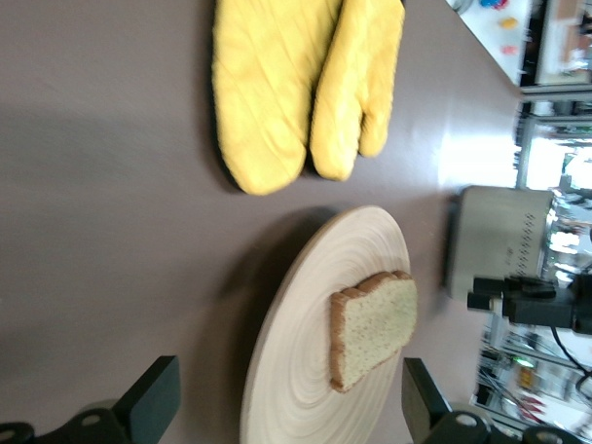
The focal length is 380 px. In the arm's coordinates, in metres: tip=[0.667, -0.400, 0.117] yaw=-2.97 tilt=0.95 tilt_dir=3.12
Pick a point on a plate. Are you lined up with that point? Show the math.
Plate: pixel (297, 422)
Spot straight below the gripper: (143, 314)
Error right in the picture ~ 0.132 m
Error up in the picture ~ -0.164 m
Picture right, in the arm's axes = (cos(yaw), sin(yaw)) = (cos(-2.97), sin(-2.97)) = (-0.985, -0.171)
Picture up, in the arm's axes = (-sin(yaw), cos(yaw)) = (0.171, -0.985)
Move = error right * picture right + error up * picture up = 0.132 * (-0.985, -0.171) + (-0.164) * (0.171, -0.985) = (-0.158, 0.139) m
New position = tip + move = (0.667, -0.400) + (-0.158, 0.139) = (0.509, -0.261) m
Distance to move = sqrt((-0.158)**2 + 0.139**2) = 0.210 m
Lined up (within 0.02 m)? 0.210 >= 0.02, so no
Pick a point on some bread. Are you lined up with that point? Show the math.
Bread: pixel (373, 314)
Spot straight below the gripper: (143, 314)
Error right in the picture ~ 0.251 m
Error up in the picture ~ -0.092 m
Picture right, in the arm's axes = (cos(yaw), sin(yaw)) = (cos(-2.97), sin(-2.97)) = (-0.985, -0.171)
Picture up, in the arm's axes = (-sin(yaw), cos(yaw)) = (0.171, -0.985)
Move = error right * picture right + error up * picture up = 0.251 * (-0.985, -0.171) + (-0.092) * (0.171, -0.985) = (-0.263, 0.048) m
New position = tip + move = (0.667, -0.400) + (-0.263, 0.048) = (0.404, -0.352) m
Distance to move = sqrt((-0.263)**2 + 0.048**2) = 0.267 m
Lined up (within 0.02 m)? 0.267 >= 0.02, so no
